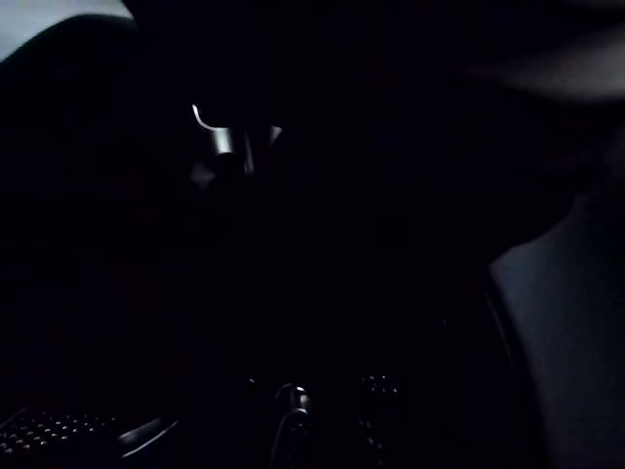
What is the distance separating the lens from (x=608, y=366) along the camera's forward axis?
154 millimetres

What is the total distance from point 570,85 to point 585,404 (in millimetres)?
176

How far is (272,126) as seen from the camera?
0.597 feet

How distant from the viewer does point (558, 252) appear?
187 millimetres

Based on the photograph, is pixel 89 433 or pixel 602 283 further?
pixel 602 283

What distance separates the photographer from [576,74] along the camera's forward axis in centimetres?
16.8

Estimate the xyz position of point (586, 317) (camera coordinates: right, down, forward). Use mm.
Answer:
(152, 42, 169)

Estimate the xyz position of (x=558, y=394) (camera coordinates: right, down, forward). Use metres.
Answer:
(0.125, 0.079, 0.155)

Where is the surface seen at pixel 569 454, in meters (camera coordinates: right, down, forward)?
(0.119, 0.100, 0.139)

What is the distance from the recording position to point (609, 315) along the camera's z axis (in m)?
0.159

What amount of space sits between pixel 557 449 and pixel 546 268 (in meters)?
0.098

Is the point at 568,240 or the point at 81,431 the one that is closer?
the point at 81,431

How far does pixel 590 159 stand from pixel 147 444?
283mm

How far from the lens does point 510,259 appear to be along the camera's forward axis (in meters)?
0.192

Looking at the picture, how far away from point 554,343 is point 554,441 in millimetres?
50

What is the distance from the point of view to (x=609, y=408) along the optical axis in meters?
0.146

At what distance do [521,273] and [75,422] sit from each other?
0.241 m

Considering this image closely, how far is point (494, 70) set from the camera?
16.8 cm

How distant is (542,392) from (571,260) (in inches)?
3.25

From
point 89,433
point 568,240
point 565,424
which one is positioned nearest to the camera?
point 89,433

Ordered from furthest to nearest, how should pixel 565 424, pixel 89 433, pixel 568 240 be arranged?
pixel 568 240 → pixel 565 424 → pixel 89 433

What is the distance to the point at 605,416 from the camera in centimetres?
14.5
